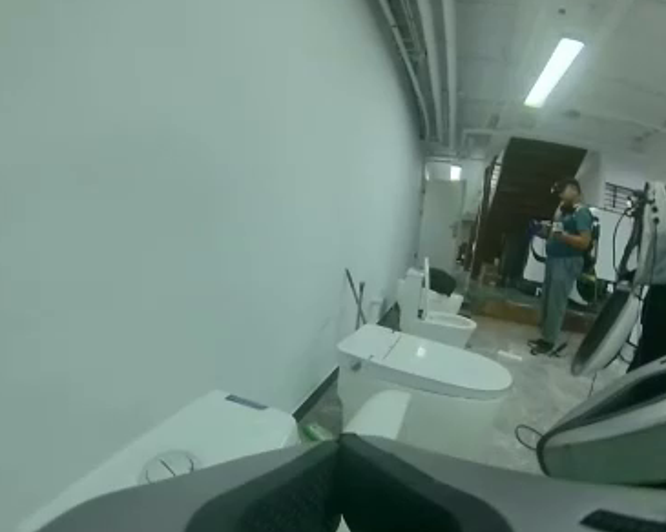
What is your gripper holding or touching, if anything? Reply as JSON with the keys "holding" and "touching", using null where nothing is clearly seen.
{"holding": null, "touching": null}
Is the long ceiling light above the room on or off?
On
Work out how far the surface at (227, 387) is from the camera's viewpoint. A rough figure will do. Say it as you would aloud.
seventy-four centimetres
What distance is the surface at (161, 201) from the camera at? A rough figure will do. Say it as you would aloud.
fifty-two centimetres
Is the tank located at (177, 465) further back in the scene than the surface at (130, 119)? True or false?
false
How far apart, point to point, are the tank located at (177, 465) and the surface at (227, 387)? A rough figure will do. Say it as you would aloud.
fifty-seven centimetres
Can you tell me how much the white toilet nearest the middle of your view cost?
Can't tell its price from the photo
